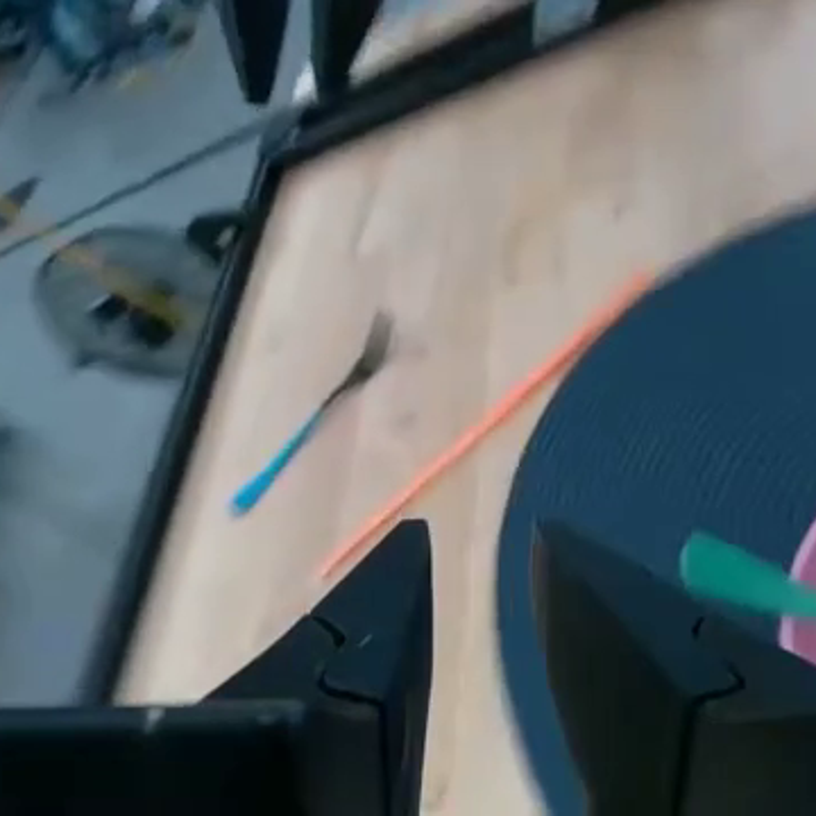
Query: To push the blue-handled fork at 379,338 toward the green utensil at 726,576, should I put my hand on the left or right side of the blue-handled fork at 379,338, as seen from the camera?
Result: left
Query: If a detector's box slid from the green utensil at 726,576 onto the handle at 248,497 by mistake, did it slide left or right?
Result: left
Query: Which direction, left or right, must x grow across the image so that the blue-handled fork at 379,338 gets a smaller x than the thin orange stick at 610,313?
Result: right
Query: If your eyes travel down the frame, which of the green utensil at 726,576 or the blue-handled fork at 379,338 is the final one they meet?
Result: the green utensil
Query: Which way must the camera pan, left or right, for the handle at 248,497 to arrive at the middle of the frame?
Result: left
